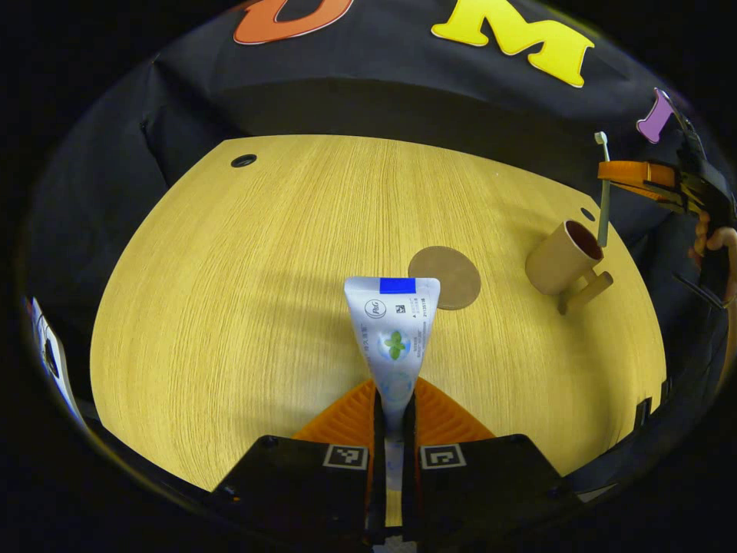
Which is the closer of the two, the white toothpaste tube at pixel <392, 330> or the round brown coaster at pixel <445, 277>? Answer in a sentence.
Of the white toothpaste tube at pixel <392, 330> and the round brown coaster at pixel <445, 277>, the one in front from the camera's view is the white toothpaste tube.
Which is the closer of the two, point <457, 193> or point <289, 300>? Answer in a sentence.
Weighing point <457, 193> against point <289, 300> for camera distance, the nearer is point <289, 300>.
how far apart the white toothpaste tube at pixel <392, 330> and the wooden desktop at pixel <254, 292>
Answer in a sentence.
distance from the white toothpaste tube at pixel <392, 330> to the wooden desktop at pixel <254, 292> is roughly 7.7 inches
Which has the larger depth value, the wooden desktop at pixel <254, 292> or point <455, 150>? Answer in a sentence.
Comparing the wooden desktop at pixel <254, 292> with point <455, 150>, the object at greater depth is point <455, 150>.
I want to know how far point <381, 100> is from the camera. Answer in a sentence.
The range from the camera to point <381, 100> is 15.2 inches.
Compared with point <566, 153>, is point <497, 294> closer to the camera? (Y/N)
Y
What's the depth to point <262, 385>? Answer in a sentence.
The distance from the camera to point <262, 385> comes out to 7.5 inches.
